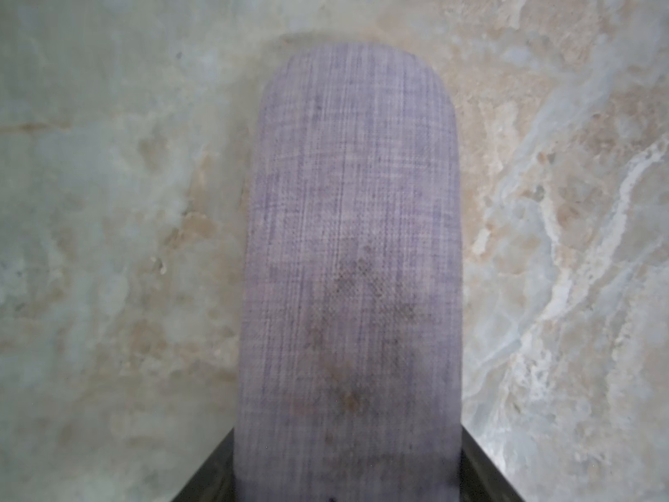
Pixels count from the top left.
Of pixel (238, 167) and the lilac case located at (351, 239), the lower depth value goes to the lilac case located at (351, 239).
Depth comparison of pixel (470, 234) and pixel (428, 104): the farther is pixel (470, 234).
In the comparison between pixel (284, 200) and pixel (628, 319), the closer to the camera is pixel (284, 200).
